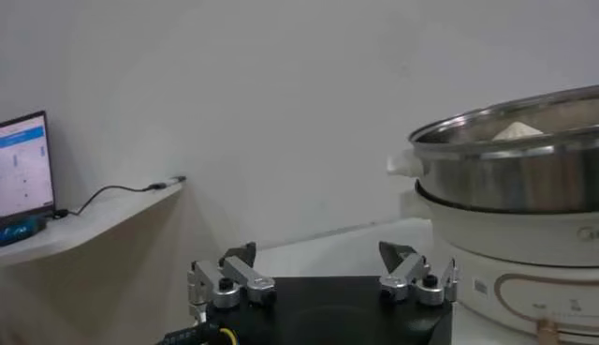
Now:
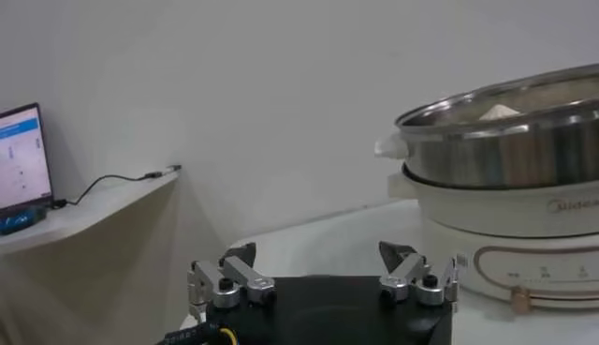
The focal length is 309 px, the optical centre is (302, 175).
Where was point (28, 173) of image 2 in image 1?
[31, 182]
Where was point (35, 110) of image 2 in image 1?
[41, 118]
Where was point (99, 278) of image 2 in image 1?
[98, 290]
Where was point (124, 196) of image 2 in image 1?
[126, 208]
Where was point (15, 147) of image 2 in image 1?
[19, 155]
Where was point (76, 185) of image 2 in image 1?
[79, 194]
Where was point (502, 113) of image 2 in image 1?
[521, 132]
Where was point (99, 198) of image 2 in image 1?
[101, 209]
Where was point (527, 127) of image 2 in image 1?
[552, 149]
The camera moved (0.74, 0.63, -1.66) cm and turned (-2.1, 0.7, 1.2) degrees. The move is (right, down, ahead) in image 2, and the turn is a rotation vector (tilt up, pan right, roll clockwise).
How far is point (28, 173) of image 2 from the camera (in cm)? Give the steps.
Same point in image 1: (31, 182)
Lens distortion: small
Corrected for the turn = (31, 182) rotated by (2.1, -0.7, -1.2) degrees = (24, 176)
Shift in x = 24 - 28 = -4 px, too small to triangulate
Depth by eye ≈ 72.3 cm
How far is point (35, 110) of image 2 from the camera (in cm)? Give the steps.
Same point in image 1: (41, 118)
Lens distortion: small
Corrected for the turn = (41, 118) rotated by (2.1, -0.7, -1.2) degrees = (31, 111)
Shift in x = 31 - 35 = -4 px, too small to triangulate
Depth by eye ≈ 73.1 cm
